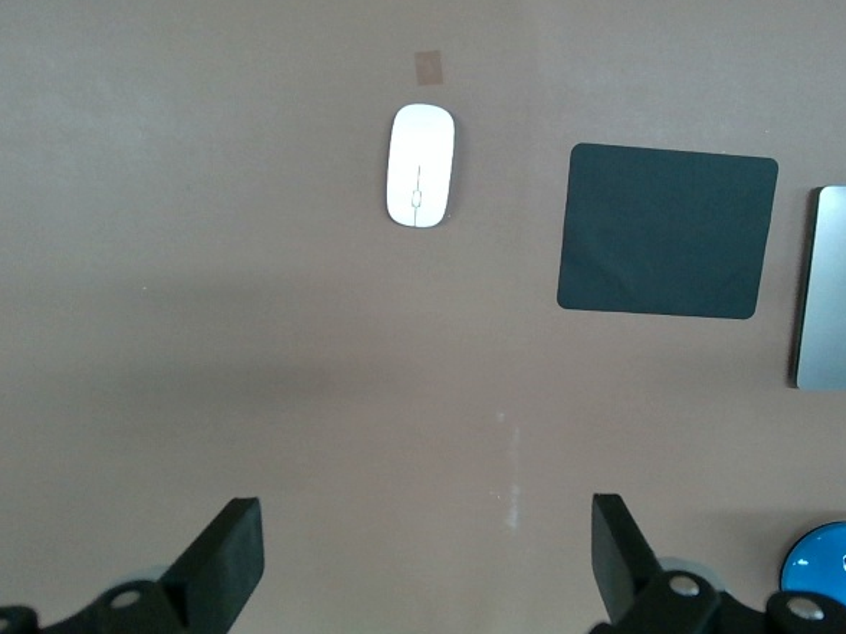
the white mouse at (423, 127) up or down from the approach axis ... up
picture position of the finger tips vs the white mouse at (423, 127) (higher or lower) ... lower
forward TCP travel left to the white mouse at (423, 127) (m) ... 0.372
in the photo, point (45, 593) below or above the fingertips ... below
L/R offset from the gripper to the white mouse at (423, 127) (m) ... left: 0.029
